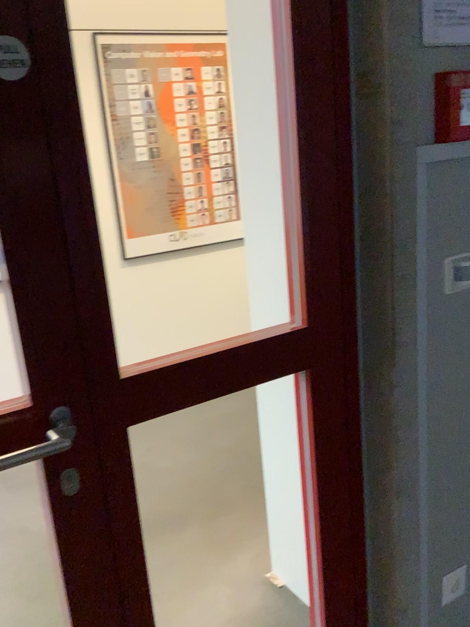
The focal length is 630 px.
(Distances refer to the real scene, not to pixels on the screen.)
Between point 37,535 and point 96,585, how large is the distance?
1.55 metres

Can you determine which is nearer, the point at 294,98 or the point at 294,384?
the point at 294,98

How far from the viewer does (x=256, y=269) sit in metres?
1.86

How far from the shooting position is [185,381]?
3.73ft

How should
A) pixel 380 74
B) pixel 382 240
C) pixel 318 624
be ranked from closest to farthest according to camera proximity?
pixel 380 74 < pixel 382 240 < pixel 318 624

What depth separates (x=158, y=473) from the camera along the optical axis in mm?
2976

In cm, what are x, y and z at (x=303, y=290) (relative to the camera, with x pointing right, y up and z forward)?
(13, 5, 125)

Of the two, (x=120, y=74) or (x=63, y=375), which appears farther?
(x=120, y=74)

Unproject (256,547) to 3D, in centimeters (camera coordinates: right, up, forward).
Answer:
(8, -88, 236)

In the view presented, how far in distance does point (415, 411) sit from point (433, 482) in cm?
25

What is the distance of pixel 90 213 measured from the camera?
99cm

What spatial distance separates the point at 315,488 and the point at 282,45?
2.91 feet

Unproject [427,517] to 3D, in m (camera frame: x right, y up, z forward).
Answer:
(0.47, -0.49, 1.53)

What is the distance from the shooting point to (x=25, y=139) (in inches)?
35.9

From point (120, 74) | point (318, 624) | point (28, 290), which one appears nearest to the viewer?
point (28, 290)

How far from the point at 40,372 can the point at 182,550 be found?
161 cm

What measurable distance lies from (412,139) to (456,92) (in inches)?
5.6

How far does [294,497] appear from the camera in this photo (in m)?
1.83

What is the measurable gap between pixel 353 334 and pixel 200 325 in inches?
120

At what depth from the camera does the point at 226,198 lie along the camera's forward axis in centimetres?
431

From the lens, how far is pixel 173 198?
4.03 m

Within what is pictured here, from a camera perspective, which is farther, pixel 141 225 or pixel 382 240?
pixel 141 225

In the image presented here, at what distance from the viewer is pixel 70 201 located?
0.96 meters
